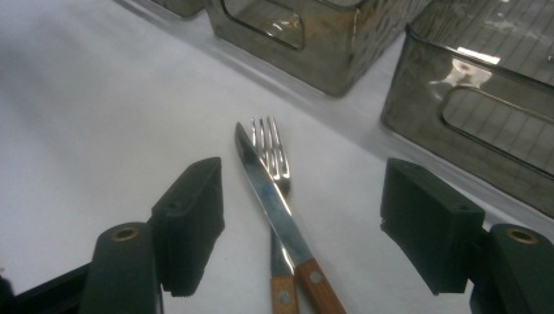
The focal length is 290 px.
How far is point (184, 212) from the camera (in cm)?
6.7
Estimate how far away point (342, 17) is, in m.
0.163
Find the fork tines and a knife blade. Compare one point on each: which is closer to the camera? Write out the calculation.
Fork tines: pixel (269, 141), depth ≈ 20.9 cm
Knife blade: pixel (268, 190), depth ≈ 18.5 cm
Depths: 18.5 < 20.9
Closer to the camera: knife blade
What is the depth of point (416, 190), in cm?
8.1
